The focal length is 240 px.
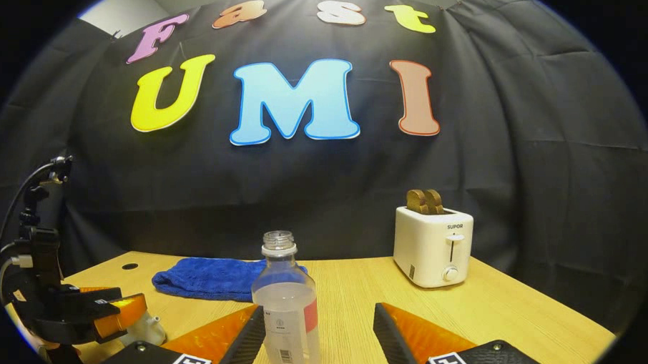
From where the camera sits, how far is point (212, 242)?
62.4 cm

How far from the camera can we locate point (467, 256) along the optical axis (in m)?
0.358

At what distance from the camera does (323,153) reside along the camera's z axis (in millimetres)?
647

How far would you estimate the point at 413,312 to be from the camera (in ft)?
0.977

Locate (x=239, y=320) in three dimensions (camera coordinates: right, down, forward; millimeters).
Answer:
(-49, 89, 104)

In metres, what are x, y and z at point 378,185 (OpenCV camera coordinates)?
(0.156, 0.009, 0.642)

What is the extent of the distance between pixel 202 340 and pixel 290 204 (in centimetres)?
56.0

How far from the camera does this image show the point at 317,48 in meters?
0.692

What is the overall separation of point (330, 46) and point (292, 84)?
230 mm

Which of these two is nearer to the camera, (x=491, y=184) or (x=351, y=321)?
(x=351, y=321)

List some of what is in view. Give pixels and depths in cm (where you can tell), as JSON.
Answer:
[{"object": "clear water bottle", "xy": [286, 310]}, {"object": "cream toaster", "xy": [432, 246], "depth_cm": 36.8}]

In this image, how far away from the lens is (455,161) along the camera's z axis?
653 mm

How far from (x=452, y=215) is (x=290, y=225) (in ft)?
1.390

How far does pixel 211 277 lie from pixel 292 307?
360mm

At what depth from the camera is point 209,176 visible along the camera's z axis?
63.8 cm

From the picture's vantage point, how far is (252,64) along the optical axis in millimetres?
677

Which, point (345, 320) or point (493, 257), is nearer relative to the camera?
point (345, 320)

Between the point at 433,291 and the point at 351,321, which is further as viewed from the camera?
the point at 433,291
